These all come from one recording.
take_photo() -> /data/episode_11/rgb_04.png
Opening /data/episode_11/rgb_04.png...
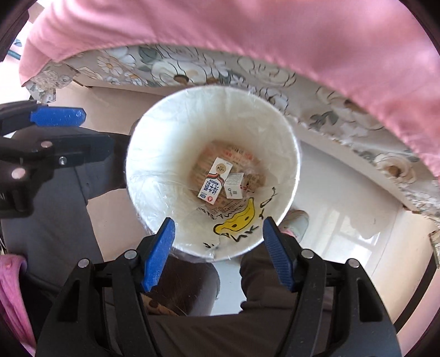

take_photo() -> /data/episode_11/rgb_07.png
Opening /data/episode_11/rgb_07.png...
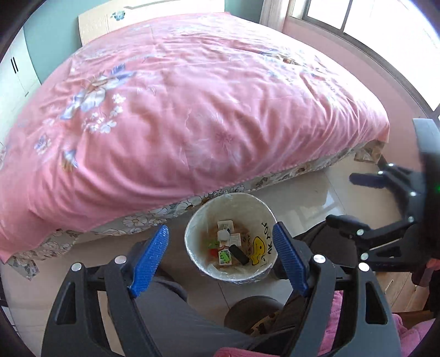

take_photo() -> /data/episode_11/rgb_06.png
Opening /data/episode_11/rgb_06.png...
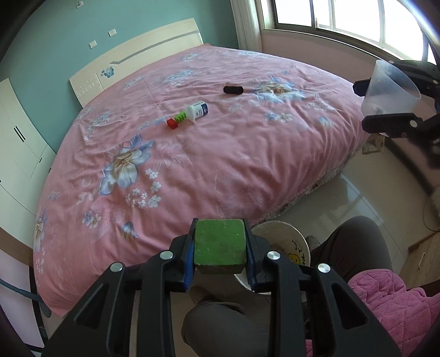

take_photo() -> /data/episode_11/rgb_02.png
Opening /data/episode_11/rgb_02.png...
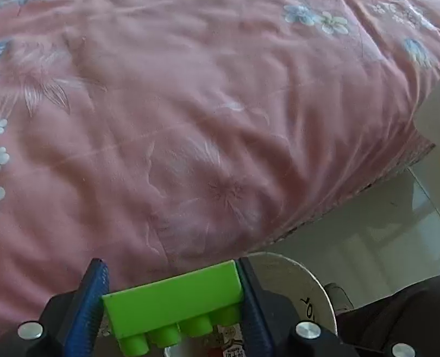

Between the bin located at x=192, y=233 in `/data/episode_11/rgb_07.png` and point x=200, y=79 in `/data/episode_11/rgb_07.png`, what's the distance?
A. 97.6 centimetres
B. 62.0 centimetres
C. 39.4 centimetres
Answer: C. 39.4 centimetres
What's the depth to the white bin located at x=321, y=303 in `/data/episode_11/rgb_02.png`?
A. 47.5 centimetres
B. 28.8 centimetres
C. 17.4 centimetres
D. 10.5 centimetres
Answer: A. 47.5 centimetres
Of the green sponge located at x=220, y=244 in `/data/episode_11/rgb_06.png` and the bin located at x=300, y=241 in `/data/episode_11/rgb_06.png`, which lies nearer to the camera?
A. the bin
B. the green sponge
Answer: B. the green sponge
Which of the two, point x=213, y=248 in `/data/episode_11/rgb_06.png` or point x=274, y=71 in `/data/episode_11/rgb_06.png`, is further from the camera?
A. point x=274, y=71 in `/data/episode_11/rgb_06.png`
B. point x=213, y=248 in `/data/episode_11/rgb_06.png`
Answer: A. point x=274, y=71 in `/data/episode_11/rgb_06.png`
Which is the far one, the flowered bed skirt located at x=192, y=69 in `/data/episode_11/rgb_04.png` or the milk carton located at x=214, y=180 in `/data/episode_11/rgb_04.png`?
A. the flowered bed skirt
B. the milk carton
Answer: B. the milk carton
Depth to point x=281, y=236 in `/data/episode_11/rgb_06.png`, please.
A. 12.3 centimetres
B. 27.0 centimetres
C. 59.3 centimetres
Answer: C. 59.3 centimetres
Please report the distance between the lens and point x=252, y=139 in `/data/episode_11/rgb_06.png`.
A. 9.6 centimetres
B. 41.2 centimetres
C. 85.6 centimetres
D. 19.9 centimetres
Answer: B. 41.2 centimetres
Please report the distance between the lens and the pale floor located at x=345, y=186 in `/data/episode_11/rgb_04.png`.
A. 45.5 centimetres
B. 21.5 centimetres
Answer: A. 45.5 centimetres
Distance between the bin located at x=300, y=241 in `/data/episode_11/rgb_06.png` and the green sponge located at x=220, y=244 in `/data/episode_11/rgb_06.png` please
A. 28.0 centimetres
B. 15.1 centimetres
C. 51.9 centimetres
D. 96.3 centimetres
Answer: C. 51.9 centimetres
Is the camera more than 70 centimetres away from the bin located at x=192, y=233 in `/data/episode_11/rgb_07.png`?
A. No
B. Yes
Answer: A. No
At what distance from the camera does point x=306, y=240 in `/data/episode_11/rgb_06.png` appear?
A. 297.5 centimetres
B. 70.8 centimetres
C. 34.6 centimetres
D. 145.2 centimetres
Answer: B. 70.8 centimetres
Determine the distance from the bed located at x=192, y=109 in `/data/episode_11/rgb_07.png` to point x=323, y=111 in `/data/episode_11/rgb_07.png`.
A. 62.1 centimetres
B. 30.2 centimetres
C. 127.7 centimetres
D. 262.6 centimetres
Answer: B. 30.2 centimetres
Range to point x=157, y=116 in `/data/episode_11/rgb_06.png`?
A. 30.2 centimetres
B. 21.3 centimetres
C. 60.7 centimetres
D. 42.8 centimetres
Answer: C. 60.7 centimetres
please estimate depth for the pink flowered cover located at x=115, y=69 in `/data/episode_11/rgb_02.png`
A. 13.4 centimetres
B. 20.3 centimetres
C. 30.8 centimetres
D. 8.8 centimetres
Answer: C. 30.8 centimetres
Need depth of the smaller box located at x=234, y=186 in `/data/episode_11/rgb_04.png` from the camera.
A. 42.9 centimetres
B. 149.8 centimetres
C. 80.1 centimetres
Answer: A. 42.9 centimetres
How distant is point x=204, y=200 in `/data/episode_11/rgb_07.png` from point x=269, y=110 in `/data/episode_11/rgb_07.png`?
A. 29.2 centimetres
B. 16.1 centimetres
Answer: A. 29.2 centimetres
